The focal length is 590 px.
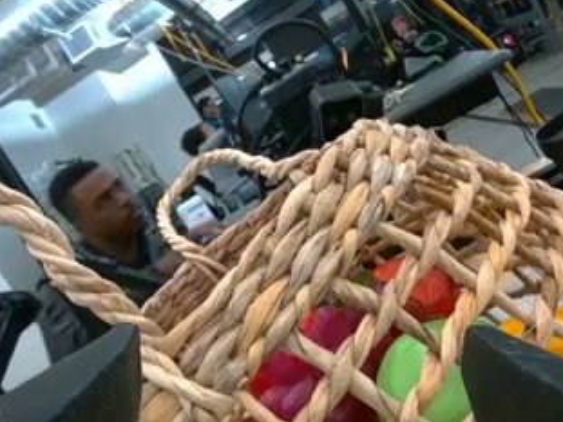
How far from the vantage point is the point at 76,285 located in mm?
189

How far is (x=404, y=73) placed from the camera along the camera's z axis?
1465mm

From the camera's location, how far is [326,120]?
56.3cm

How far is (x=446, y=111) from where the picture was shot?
3.371 feet

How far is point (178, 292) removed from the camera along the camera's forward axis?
0.440 meters

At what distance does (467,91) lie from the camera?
1.024 m

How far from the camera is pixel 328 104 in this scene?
1.820ft

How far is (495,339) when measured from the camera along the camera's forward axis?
0.322ft

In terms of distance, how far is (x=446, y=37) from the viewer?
4.748 feet
